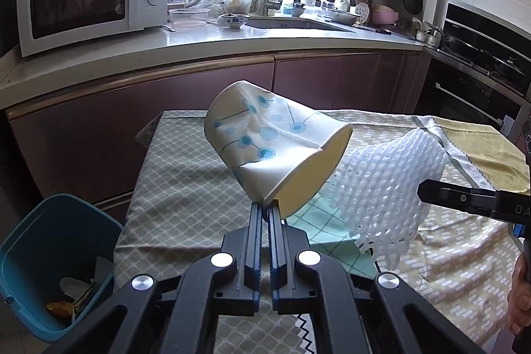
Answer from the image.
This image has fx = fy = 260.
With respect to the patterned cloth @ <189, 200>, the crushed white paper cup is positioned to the right in the frame.
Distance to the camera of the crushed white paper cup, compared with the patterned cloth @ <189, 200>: closer.
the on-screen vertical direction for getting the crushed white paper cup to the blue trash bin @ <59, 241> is down
